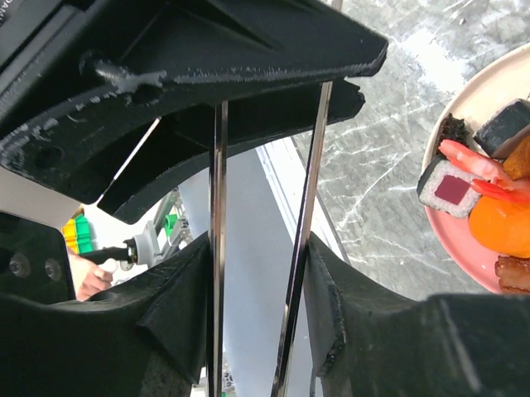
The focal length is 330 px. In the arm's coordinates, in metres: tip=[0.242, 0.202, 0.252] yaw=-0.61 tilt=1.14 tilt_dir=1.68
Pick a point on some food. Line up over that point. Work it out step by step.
Food: pixel (444, 189)
Spot straight below the gripper: (470, 202)
Error right in the picture ≈ -0.015 m
Error up in the picture ≈ 0.009 m
Picture right, in the arm's axes = (cos(yaw), sin(yaw)) = (cos(-0.61), sin(-0.61)) = (0.820, -0.573)
Picture up, in the arm's axes = (-sin(yaw), cos(yaw)) = (0.573, 0.820)
Move = error right · picture right + error up · picture up = -0.015 · (0.820, -0.573) + 0.009 · (0.573, 0.820) = (-0.007, 0.016) m
Goal = tip + move = (0.242, 0.202) + (-0.007, 0.016) = (0.235, 0.218) m
Distance to move = √((-0.007)² + 0.016²) = 0.017 m
Lined up to begin with (within 0.02 m)? 0.017 < 0.02, so yes
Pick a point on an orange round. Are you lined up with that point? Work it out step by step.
Orange round: pixel (499, 223)
Spot straight below the gripper: (470, 202)
Error right in the picture ≈ 0.023 m
Error up in the picture ≈ -0.014 m
Picture right, in the arm's axes = (cos(yaw), sin(yaw)) = (cos(-0.61), sin(-0.61)) = (0.820, -0.573)
Picture up, in the arm's axes = (-sin(yaw), cos(yaw)) = (0.573, 0.820)
Move = error right · picture right + error up · picture up = 0.023 · (0.820, -0.573) + (-0.014) · (0.573, 0.820) = (0.011, -0.025) m
Goal = tip + move = (0.242, 0.202) + (0.011, -0.025) = (0.253, 0.177) m
Distance to move = √(0.011² + (-0.025)²) = 0.027 m
Lined up (within 0.02 m)? 0.027 ≥ 0.02, so no
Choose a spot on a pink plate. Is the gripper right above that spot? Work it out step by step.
Pink plate: pixel (503, 83)
Spot straight below the gripper: (470, 202)
Error right in the picture ≈ 0.005 m
Error up in the picture ≈ 0.096 m
Picture right, in the arm's axes = (cos(yaw), sin(yaw)) = (cos(-0.61), sin(-0.61)) = (0.820, -0.573)
Picture up, in the arm's axes = (-sin(yaw), cos(yaw)) = (0.573, 0.820)
Move = error right · picture right + error up · picture up = 0.005 · (0.820, -0.573) + 0.096 · (0.573, 0.820) = (0.059, 0.076) m
Goal = tip + move = (0.242, 0.202) + (0.059, 0.076) = (0.301, 0.278) m
Distance to move = √(0.059² + 0.076²) = 0.096 m
Lined up (within 0.02 m)? 0.096 ≥ 0.02, so no
